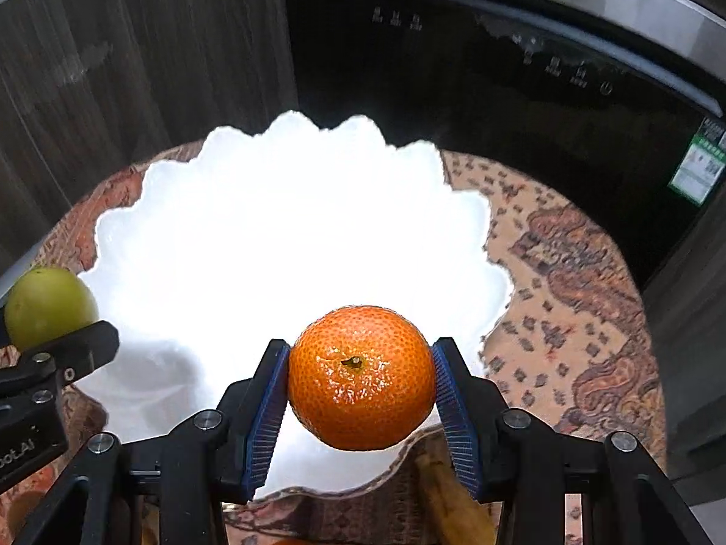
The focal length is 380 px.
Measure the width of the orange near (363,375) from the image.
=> About 0.042 meters.
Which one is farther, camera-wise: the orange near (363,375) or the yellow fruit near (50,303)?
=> The yellow fruit.
